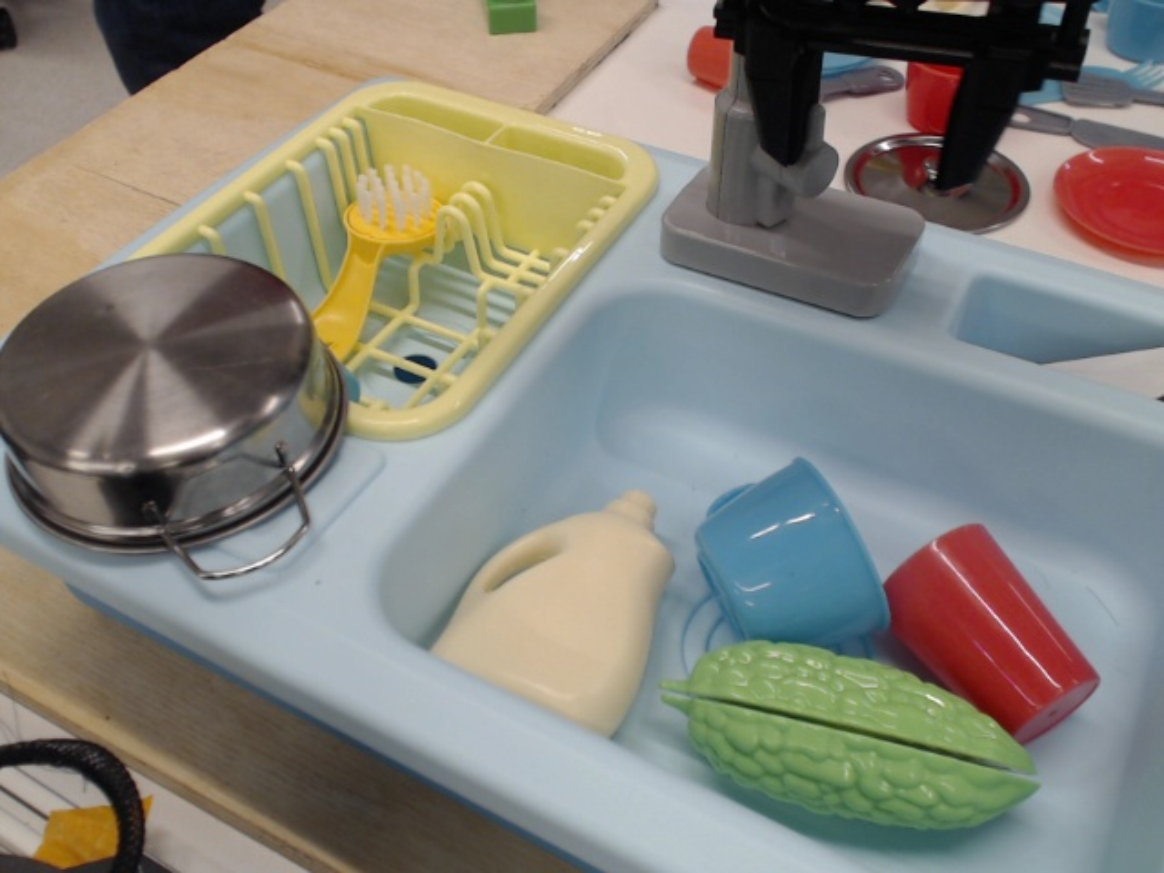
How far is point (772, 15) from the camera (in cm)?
30.7
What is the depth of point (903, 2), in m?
0.28
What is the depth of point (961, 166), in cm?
32.3
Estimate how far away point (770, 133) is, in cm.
33.7
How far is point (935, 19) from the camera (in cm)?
30.3
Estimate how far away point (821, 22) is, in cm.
30.8
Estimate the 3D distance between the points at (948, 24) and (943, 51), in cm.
0.7
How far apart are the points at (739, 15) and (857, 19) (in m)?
0.03
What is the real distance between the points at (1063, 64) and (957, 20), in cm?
3.0
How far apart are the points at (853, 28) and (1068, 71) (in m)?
0.06
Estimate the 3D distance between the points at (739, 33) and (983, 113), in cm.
7.2
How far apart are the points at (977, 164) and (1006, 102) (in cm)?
2.5
